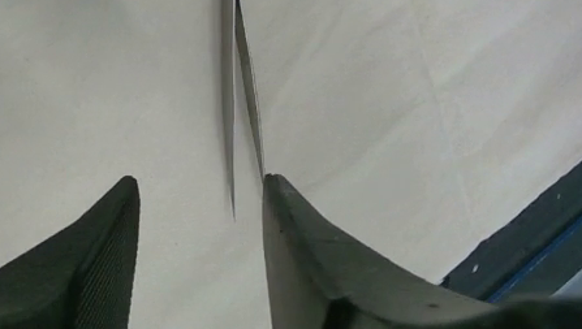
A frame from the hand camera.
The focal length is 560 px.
Operator: I'd like the distance from the camera to the spot at (76, 77).
Robot: Approx. 19.5cm
Operator: What's the front-to-back distance from the spot at (160, 5) to the spot at (301, 50), relative to the camera?
Robot: Approx. 4.4cm
Operator: The spot at (509, 96) or the spot at (76, 167), which one's closer?
Robot: The spot at (76, 167)
Operator: How far is the spot at (257, 60) from me, looking through this camera?
Robot: Approx. 23.4cm
Operator: What depth would a depth sensor at the camera report for the spot at (291, 150)?
Robot: Approx. 26.7cm
